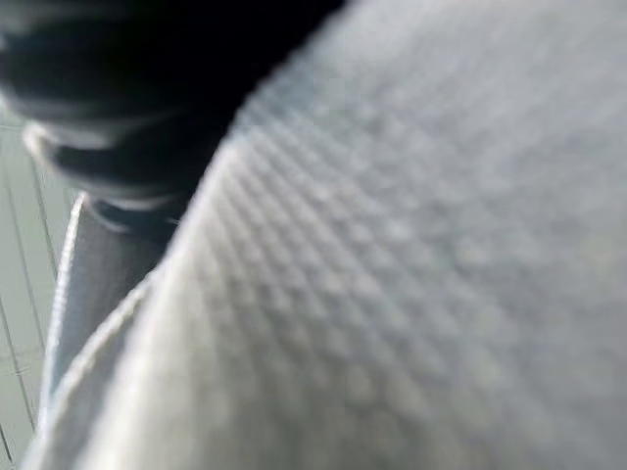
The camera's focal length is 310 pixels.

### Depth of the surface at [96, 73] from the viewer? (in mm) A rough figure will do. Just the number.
61

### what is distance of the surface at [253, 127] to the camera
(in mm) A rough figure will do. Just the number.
54

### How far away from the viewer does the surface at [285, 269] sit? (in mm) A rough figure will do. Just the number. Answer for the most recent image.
43

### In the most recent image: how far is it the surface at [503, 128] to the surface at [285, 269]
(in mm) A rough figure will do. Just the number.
33

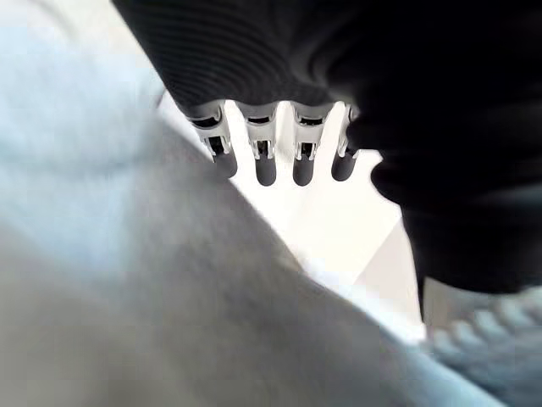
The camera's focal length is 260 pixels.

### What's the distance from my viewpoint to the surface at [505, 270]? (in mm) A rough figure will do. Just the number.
67

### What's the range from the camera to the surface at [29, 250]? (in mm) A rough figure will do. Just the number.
125

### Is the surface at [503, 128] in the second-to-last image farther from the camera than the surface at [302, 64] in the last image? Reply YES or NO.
NO.

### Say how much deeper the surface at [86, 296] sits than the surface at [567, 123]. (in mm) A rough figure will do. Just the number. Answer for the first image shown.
48

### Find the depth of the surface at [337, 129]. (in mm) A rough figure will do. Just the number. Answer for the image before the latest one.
48

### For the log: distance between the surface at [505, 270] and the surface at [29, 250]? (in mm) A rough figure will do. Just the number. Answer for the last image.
184

